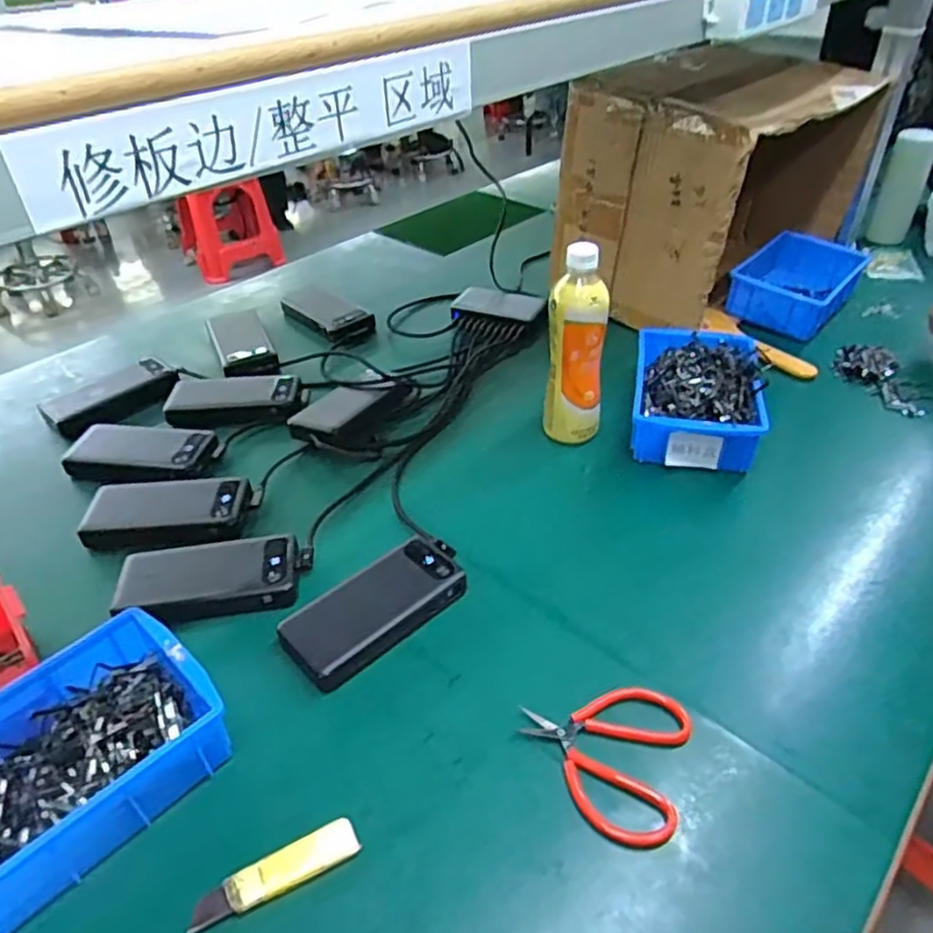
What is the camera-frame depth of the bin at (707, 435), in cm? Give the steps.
Opposite edges: (700, 332), (700, 469)
Actual size across the view: about 15.7 cm
Size in pixels = 469 - 332 = 137 px
Focal length: about 690 px
Depth = focal length * actual size / size in pixels = 690 * 15.7 / 137 = 79.1 cm
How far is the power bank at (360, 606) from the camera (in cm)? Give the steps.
Opposite edges: (296, 664), (450, 553)
Actual size across the view: about 16.1 cm
Size in pixels = sqrt((450 - 296)^2 + (664 - 553)^2) = 190 px
Depth = focal length * actual size / size in pixels = 690 * 16.1 / 190 = 58.5 cm
